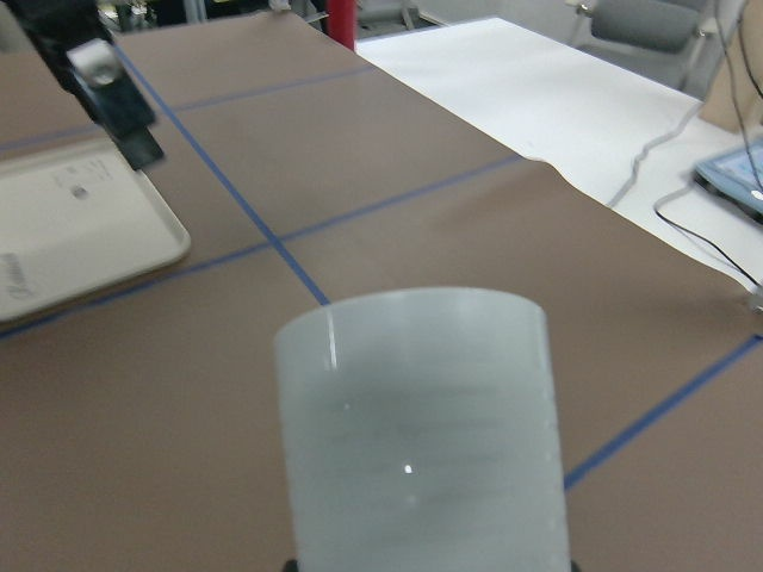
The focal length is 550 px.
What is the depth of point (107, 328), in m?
0.54
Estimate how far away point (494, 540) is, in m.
0.11
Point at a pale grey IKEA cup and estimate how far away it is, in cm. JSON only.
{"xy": [420, 410], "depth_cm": 11.7}
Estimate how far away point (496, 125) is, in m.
1.11
